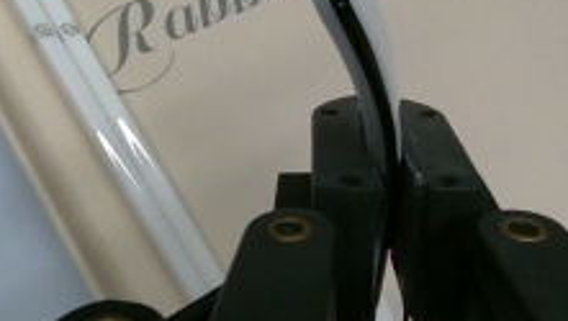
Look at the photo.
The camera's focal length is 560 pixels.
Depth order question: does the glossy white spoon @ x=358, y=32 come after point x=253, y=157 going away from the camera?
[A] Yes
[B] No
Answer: B
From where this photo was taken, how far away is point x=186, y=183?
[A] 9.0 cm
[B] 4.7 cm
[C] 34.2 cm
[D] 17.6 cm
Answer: D
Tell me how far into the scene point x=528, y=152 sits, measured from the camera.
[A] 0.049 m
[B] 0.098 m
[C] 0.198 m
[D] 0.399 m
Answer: C
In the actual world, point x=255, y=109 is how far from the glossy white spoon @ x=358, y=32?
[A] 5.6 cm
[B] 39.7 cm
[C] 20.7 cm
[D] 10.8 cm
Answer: D
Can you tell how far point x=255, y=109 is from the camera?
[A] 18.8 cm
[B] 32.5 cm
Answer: A
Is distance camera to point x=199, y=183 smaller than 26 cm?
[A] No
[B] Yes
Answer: B
